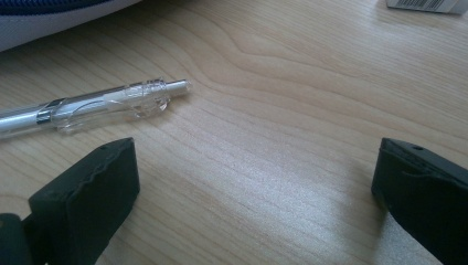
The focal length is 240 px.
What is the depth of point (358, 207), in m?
0.09
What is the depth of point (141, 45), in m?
0.13
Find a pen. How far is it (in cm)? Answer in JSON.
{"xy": [131, 102], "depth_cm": 10.5}
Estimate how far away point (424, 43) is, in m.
0.13
